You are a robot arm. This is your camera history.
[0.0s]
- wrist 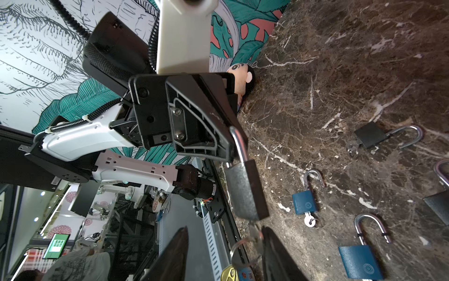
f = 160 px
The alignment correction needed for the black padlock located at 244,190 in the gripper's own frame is 13 millimeters to the right and 30 millimeters up.
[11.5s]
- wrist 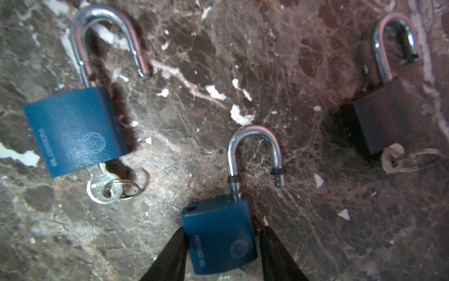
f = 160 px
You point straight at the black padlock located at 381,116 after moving 83 millimeters to the right and 64 millimeters up.
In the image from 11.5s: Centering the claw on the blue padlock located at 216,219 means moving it 2 millimeters to the left and 18 millimeters up.
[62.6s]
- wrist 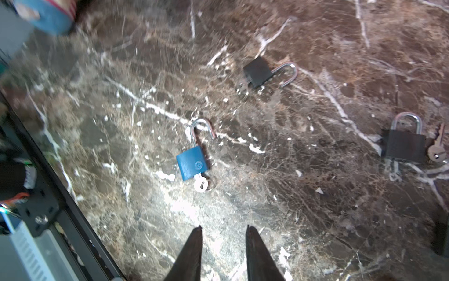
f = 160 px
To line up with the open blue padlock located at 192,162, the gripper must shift left.
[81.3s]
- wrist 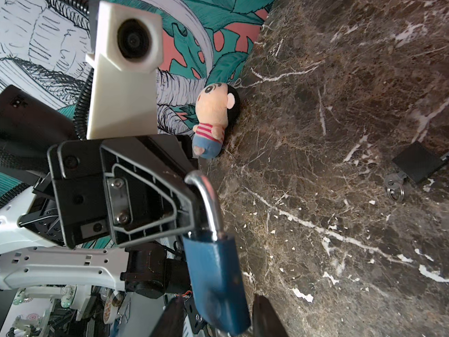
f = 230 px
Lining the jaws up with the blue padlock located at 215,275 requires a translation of 1 millimeter to the right and 13 millimeters up.
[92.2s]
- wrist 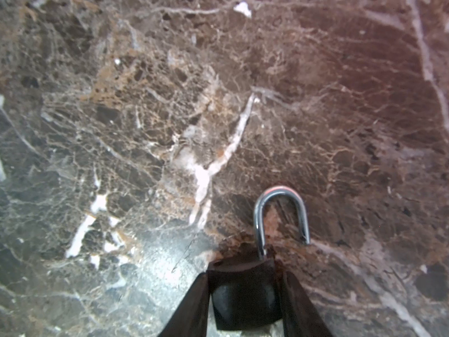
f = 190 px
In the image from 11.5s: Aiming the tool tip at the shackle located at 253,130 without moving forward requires 19 millimeters to the right and 54 millimeters up.
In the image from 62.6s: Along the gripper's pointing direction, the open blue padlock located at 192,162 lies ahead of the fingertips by 116 millimeters.
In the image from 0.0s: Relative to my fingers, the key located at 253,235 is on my right.
